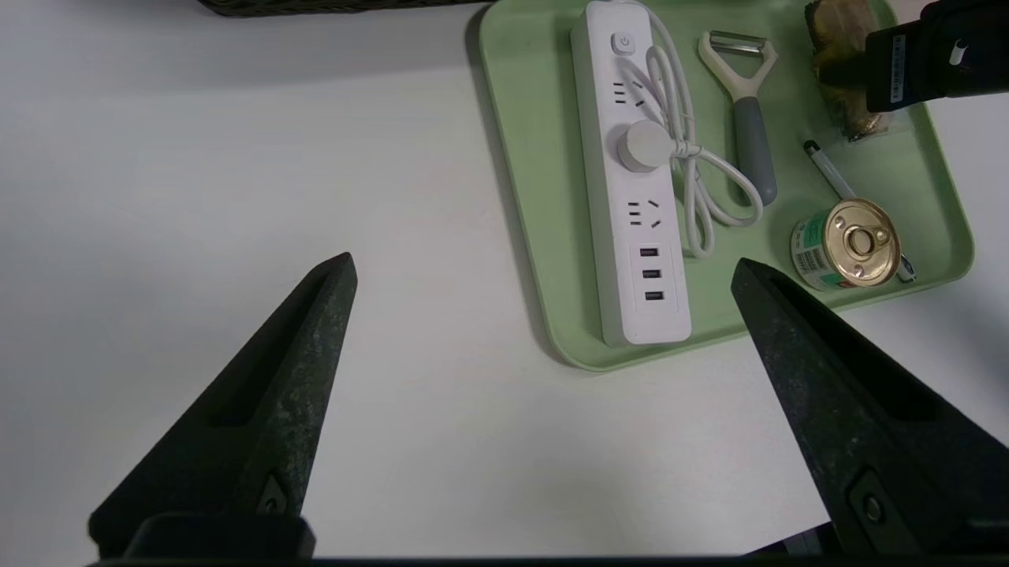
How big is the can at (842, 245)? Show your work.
Physical span ≈ 7.3 cm
Endpoints: (792, 256), (897, 235)
Span in the image = √((897 - 792)² + (256 - 235)²) = 107 px
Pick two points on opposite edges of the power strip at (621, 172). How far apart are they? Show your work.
Physical span ≈ 5.5 cm
Endpoints: (585, 176), (670, 167)
Span in the image = √((670 - 585)² + (176 - 167)²) = 85 px
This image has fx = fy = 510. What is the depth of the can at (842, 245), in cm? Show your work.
Distance from the camera = focal length × physical span / span in the image = 510 × 7.3 / 107 = 34.8 cm
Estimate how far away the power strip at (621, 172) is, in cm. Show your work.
Distance from the camera = focal length × physical span / span in the image = 510 × 5.5 / 85 = 33.0 cm
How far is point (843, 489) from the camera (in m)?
0.086
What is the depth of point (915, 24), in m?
0.323
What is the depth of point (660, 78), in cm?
33.5
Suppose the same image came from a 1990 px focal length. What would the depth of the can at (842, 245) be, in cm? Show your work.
Distance from the camera = focal length × physical span / span in the image = 1990 × 7.3 / 107 = 135.8 cm
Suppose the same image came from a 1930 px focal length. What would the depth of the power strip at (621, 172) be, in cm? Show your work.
Distance from the camera = focal length × physical span / span in the image = 1930 × 5.5 / 85 = 124.9 cm
